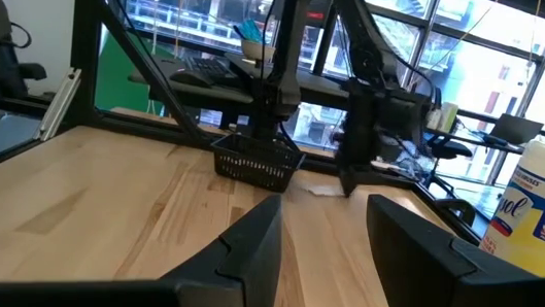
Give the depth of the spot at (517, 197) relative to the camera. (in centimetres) 34.0 cm
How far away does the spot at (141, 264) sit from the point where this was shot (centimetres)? 34.9 cm
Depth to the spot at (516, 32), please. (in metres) 3.450 m
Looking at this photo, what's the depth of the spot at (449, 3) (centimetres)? 338.4 cm
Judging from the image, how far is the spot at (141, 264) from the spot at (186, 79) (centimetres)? 77.9 cm
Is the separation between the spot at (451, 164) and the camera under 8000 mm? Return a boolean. true
